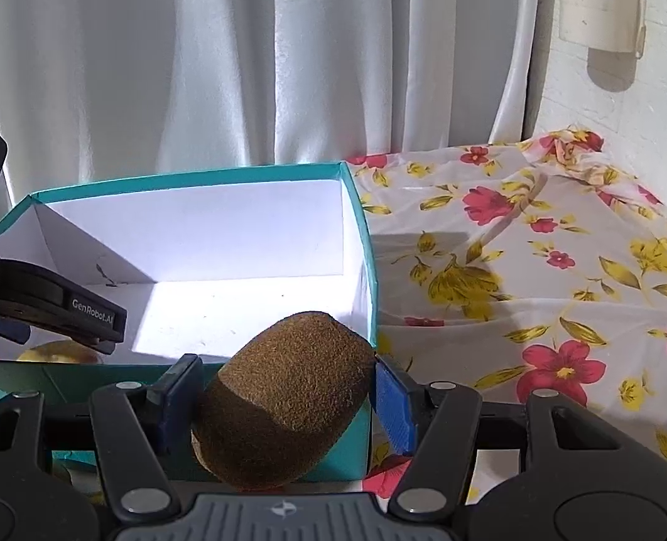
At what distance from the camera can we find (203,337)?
35.9 cm

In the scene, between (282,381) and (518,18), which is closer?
(282,381)

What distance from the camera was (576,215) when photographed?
19.47 inches

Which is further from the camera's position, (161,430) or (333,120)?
(333,120)

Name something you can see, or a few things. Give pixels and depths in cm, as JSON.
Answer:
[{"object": "floral cloth", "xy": [559, 307], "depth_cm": 37.2}, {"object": "kiwi", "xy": [283, 401], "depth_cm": 11.7}]

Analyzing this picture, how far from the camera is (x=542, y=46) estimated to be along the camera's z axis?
22.50 inches

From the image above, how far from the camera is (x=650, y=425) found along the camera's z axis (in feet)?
0.875

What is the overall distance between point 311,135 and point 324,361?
48.6cm

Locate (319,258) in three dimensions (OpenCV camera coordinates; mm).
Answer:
(-12, -11, 408)

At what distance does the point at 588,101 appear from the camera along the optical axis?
536 millimetres

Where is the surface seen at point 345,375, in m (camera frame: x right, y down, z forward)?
(0.004, 0.029, 0.127)

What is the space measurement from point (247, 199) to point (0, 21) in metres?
0.337

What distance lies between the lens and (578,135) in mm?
524

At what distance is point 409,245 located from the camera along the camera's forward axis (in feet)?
1.507

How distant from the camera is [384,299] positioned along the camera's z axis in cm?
39.1

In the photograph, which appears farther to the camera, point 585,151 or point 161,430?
point 585,151

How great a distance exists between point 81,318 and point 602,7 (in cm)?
54.6

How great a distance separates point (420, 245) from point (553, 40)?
391 millimetres
